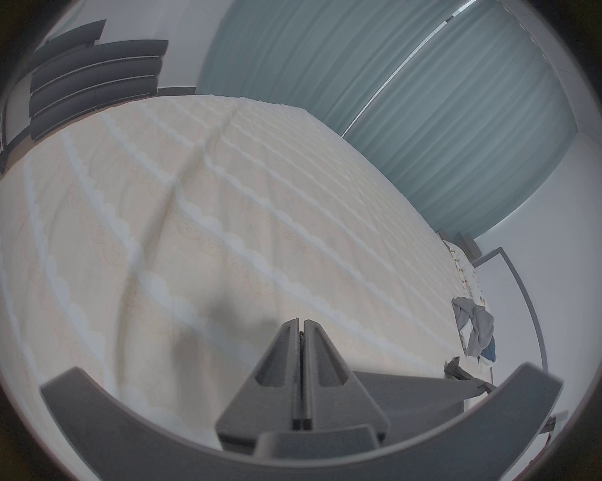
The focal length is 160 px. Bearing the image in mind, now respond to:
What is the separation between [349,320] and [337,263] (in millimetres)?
79

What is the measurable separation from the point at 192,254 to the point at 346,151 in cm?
78.1

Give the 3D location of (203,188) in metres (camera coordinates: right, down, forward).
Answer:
(-0.114, -0.062, 0.171)

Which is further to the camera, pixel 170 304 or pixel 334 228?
pixel 334 228

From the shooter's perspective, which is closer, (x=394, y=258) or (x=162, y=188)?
(x=162, y=188)

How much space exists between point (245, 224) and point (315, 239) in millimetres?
99

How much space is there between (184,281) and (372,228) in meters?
0.357

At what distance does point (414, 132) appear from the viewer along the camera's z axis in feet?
3.106

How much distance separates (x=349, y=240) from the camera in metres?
0.271

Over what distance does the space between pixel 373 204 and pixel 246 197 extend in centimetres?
38.4

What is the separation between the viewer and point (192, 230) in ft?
0.457

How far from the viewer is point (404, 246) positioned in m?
0.420

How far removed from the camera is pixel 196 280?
0.119 metres

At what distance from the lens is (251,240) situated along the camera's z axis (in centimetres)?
17.0

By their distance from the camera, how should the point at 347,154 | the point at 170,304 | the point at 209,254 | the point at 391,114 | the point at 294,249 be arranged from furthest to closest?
1. the point at 391,114
2. the point at 347,154
3. the point at 294,249
4. the point at 209,254
5. the point at 170,304

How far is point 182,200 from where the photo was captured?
148 millimetres

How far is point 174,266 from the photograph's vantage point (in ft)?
0.373

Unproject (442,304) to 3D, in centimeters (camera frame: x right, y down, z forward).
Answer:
(44.7, 20.1, 38.4)

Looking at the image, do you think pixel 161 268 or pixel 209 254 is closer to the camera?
pixel 161 268

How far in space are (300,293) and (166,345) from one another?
0.128 m

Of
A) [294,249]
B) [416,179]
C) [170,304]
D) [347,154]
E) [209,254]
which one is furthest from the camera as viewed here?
[416,179]

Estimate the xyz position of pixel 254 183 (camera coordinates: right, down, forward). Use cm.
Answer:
(-6.5, -8.2, 22.3)

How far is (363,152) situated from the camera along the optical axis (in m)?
1.171
